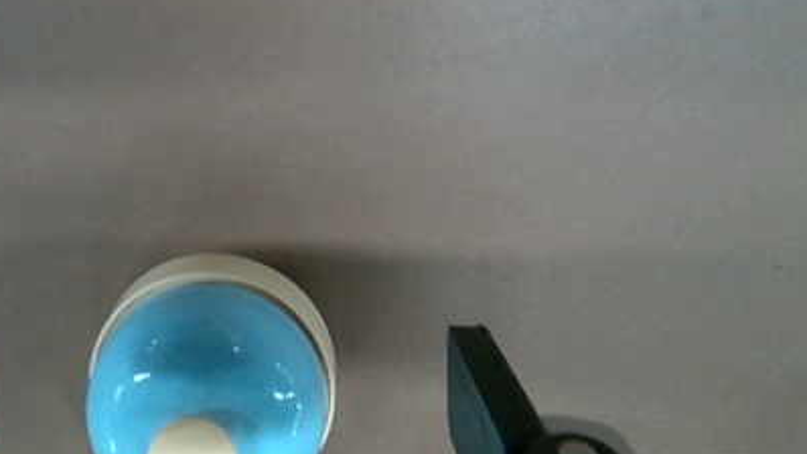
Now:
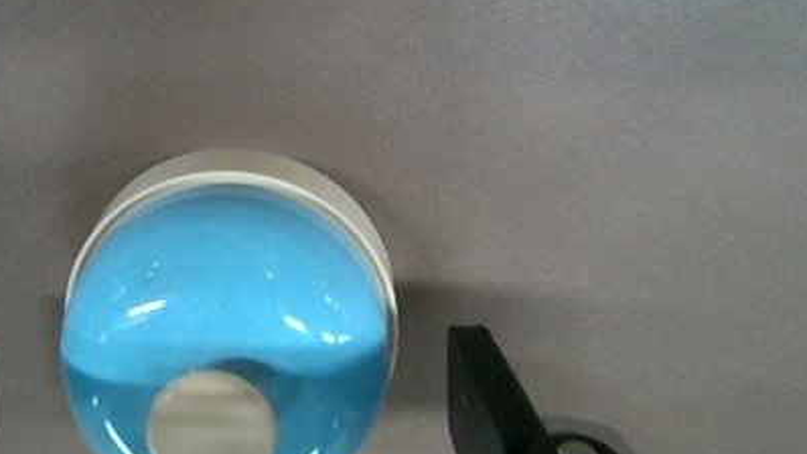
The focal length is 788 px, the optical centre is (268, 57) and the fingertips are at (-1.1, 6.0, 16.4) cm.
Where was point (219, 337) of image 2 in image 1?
[198, 394]
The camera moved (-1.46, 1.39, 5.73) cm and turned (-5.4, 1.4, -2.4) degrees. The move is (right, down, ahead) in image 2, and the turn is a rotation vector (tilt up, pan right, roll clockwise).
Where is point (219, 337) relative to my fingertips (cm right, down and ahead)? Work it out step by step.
In image 1: (198, 394)
Lens distortion: small
With the camera's turn undone = (198, 394) rotated by (5.4, -1.4, 2.4) degrees = (169, 307)
Parallax in x = 169 − 219 = -50 px
Pixels from centre = 169 − 268 = -99 px
Depth = (focal length × move right − pixels from centre × move ahead) ÷ parallax = (788 × (-1.46) − (-99) × 5.73) ÷ (-50) = (-1150.48 − (-567.27)) ÷ (-50) = -583.21 ÷ (-50) = 11.7 cm
Right of the camera = (x − centre x) × depth ÷ focal length = (219 − 268) × 11.7 ÷ 788 = -0.7 cm
Down from the camera = (y − centre y) × depth ÷ focal length = (337 − 57) × 11.7 ÷ 788 = 4.2 cm
Offset = (right, down, depth) − fingertips = (-0.7, 4.2, 11.7) − (-1.1, 6.0, 16.4) = (0.4, -1.8, -4.7) cm
Would closing now pinch that exact spot? no
